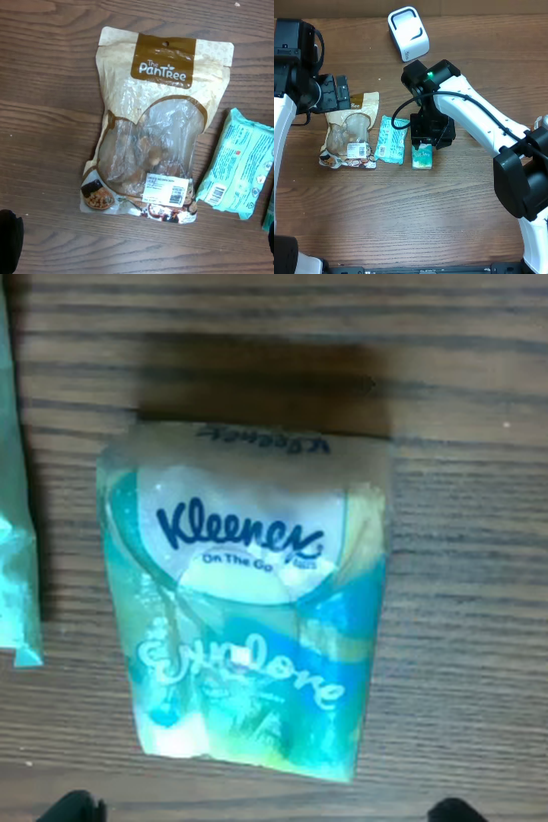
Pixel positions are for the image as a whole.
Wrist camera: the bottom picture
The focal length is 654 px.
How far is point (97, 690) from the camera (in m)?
0.180
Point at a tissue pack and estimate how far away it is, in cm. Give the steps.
Location: (244, 603)
Edges: (109, 585), (380, 612)
Span in pixels = sqrt((380 - 109)**2 + (612 - 585)**2) = 272 px
True span ~ 5.2 cm
Distance from the camera = focal length * true span / span in pixels = 654 * 5.2 / 272 = 12.5 cm
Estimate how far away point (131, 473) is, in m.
0.112
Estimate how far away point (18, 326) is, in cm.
12.3
